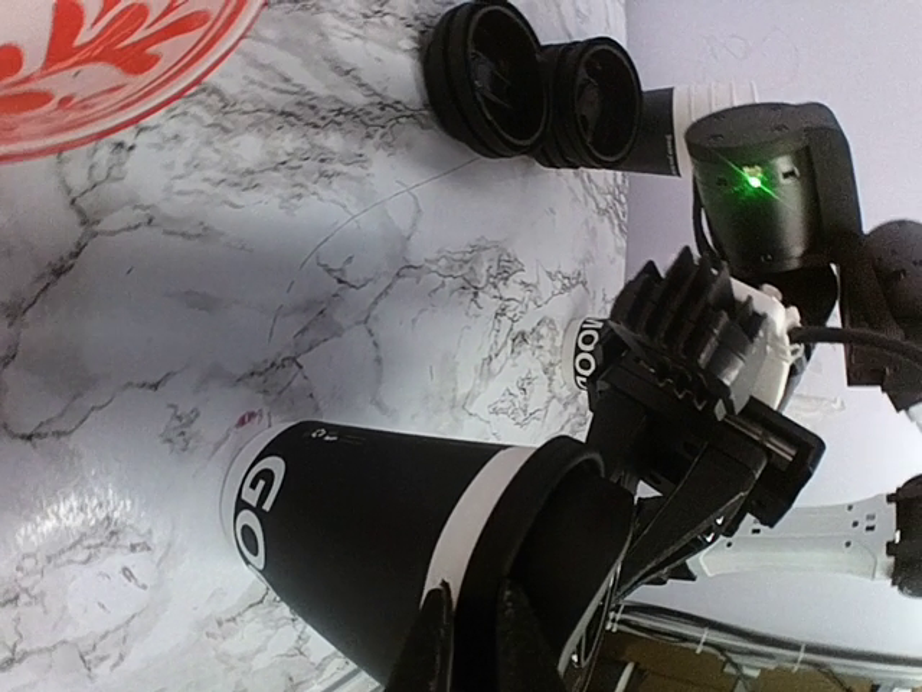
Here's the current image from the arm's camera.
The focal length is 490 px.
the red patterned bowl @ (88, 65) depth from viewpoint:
3.0 inches
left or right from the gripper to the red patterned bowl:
left
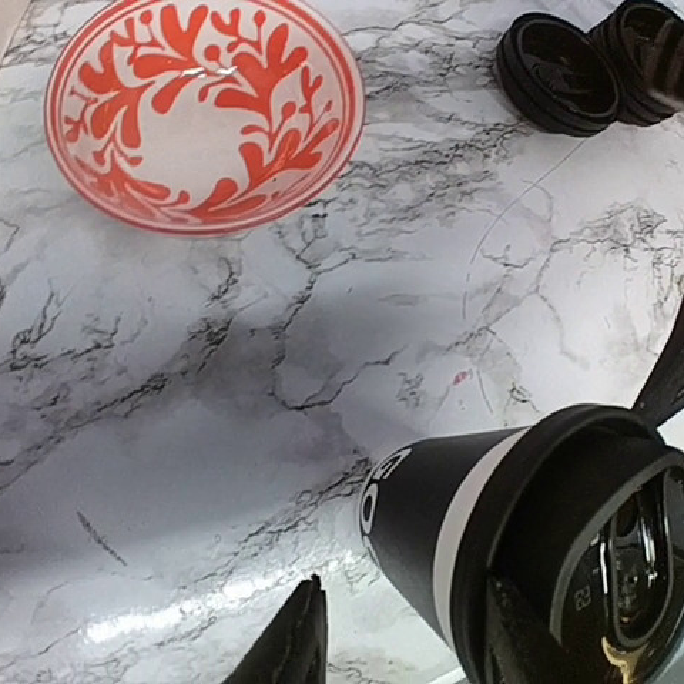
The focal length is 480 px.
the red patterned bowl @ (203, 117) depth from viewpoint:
7.0 inches
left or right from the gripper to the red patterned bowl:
left
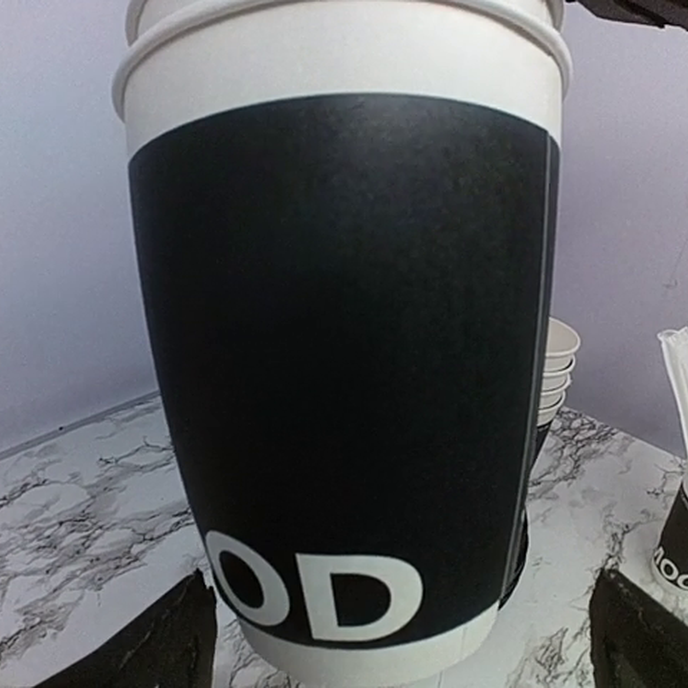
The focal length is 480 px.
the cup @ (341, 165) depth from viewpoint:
2.0 inches
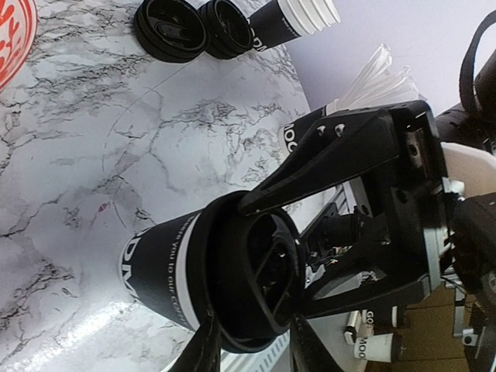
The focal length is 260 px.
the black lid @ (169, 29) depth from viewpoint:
9.5 inches
